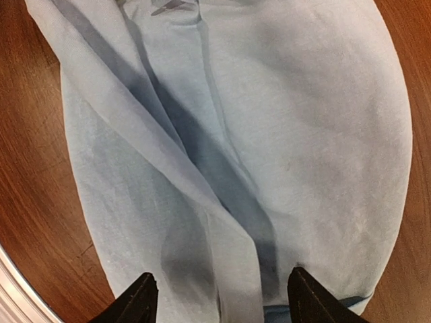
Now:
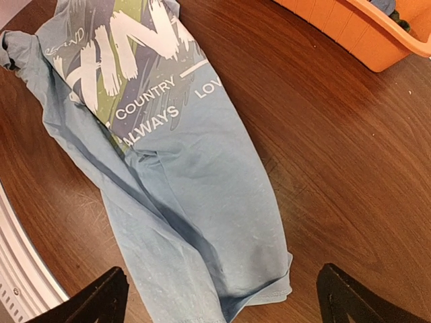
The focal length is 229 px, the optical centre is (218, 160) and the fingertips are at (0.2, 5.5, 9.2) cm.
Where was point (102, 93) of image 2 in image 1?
out of view
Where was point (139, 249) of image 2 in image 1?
[113, 195]
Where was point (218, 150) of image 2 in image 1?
[347, 30]
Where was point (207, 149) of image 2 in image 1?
[325, 17]
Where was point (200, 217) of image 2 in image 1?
[267, 158]
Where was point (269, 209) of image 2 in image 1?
[400, 183]
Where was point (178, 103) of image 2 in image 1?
out of view
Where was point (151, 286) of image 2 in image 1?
[128, 268]
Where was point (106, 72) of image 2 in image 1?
out of view
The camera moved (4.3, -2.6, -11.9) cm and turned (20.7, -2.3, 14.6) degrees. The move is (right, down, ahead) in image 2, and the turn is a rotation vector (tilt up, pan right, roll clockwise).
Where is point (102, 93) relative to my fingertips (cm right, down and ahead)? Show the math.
In image 1: out of view, so can't triangulate
Estimated depth: about 22.0 cm
Right of the camera: about -12.7 cm
Down from the camera: about -7.3 cm
Offset = (right, down, depth) - fingertips = (-12.7, -7.3, 22.0) - (0.2, 5.5, 9.2) = (-12.9, -12.8, 12.8) cm
Is that point where the fingertips would close? no
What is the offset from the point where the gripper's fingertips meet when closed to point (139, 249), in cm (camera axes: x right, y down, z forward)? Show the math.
In image 1: (113, 195)
Lens distortion: too large to triangulate
Estimated depth: about 20.7 cm
Right of the camera: about -8.0 cm
Down from the camera: about 8.9 cm
Offset = (right, down, depth) - fingertips = (-8.0, 8.9, 20.7) - (0.2, 5.5, 9.2) = (-8.2, 3.4, 11.5) cm
Is that point where the fingertips would close? no
